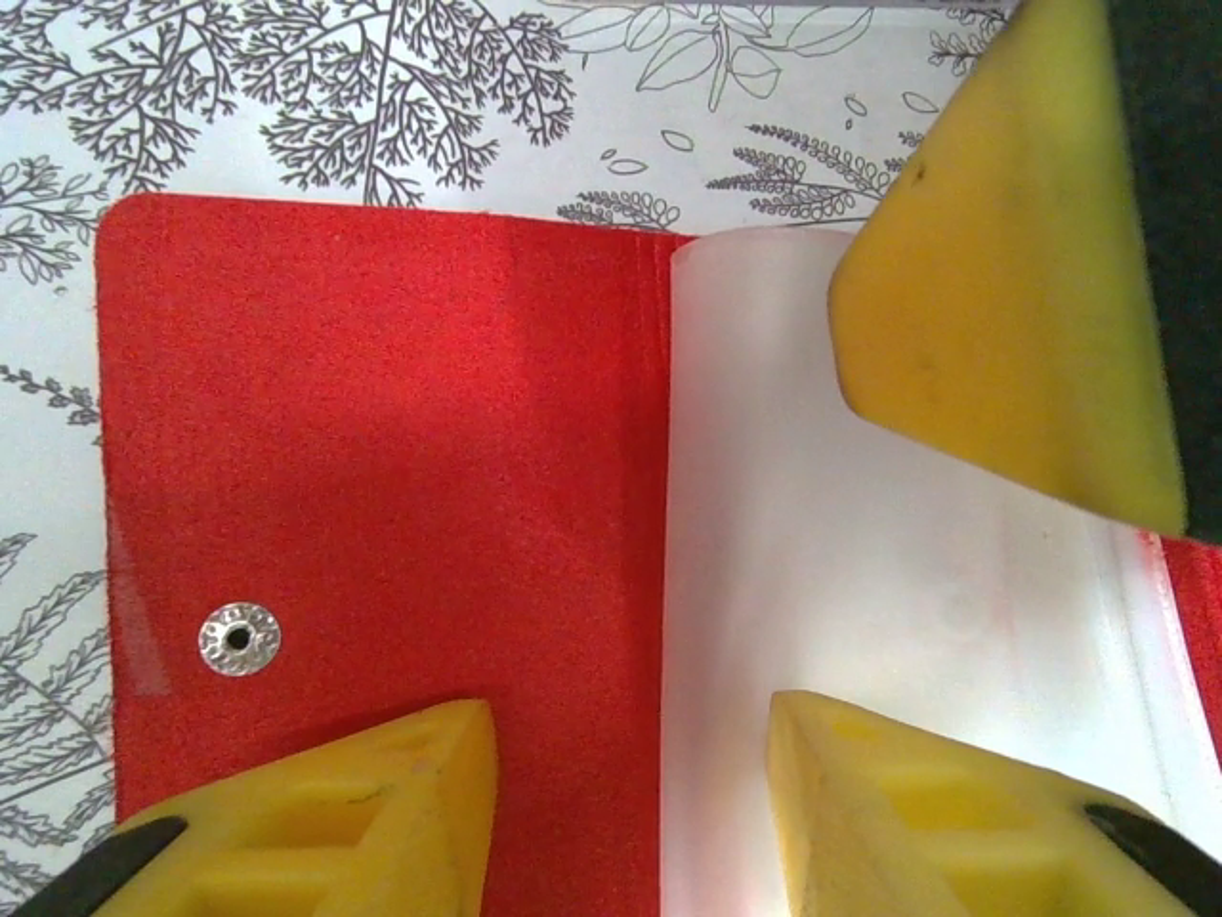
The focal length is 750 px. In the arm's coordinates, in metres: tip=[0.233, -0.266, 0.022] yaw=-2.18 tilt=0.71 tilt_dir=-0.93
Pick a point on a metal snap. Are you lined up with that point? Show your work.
Metal snap: pixel (239, 640)
Going straight down, the gripper lands at: (620, 726)
Gap right in the picture: about -0.047 m
Gap up in the picture: about 0.012 m
Picture right, in the arm's axes = (cos(yaw), sin(yaw)) = (cos(-2.18), sin(-2.18)) = (-0.572, -0.820)
Picture up, in the arm's axes = (-sin(yaw), cos(yaw)) = (0.820, -0.572)
Move = gap right * picture right + gap up * picture up = -0.047 * (-0.572, -0.820) + 0.012 * (0.820, -0.572) = (0.037, 0.032) m
New position = tip + move = (0.233, -0.266) + (0.037, 0.032) = (0.270, -0.234) m
Distance to move = sqrt(0.037^2 + 0.032^2) = 0.049 m
Lined up (within 0.02 m)? 0.049 >= 0.02, so no
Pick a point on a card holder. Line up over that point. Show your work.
Card holder: pixel (384, 440)
Going straight down, the gripper lands at: (620, 726)
Gap right in the picture: about -0.032 m
Gap up in the picture: about 0.037 m
Picture right, in the arm's axes = (cos(yaw), sin(yaw)) = (cos(-2.18), sin(-2.18)) = (-0.572, -0.820)
Picture up, in the arm's axes = (-sin(yaw), cos(yaw)) = (0.820, -0.572)
Move = gap right * picture right + gap up * picture up = -0.032 * (-0.572, -0.820) + 0.037 * (0.820, -0.572) = (0.049, 0.005) m
New position = tip + move = (0.233, -0.266) + (0.049, 0.005) = (0.282, -0.261) m
Distance to move = sqrt(0.049^2 + 0.005^2) = 0.049 m
Lined up to begin with (within 0.02 m)? 0.049 >= 0.02, so no
